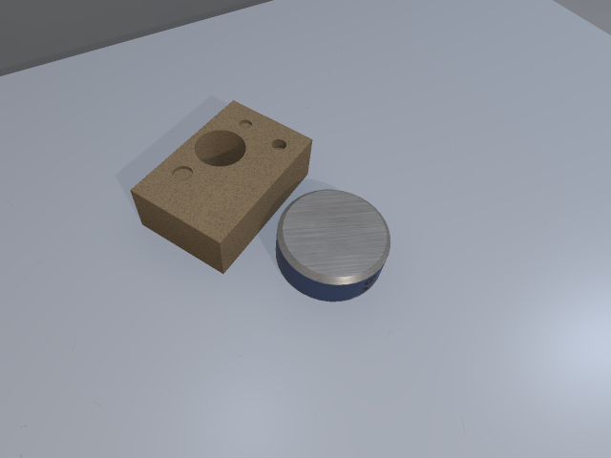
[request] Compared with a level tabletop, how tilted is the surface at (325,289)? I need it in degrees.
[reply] 90 degrees
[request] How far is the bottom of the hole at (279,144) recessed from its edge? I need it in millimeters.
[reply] 9 millimetres
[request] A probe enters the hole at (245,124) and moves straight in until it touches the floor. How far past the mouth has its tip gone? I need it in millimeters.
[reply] 4 millimetres
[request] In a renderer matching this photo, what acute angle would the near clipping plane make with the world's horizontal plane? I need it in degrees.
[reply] 35 degrees
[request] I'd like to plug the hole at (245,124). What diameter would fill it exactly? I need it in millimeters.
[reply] 11 millimetres
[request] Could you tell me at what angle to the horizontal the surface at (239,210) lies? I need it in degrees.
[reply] 1 degree
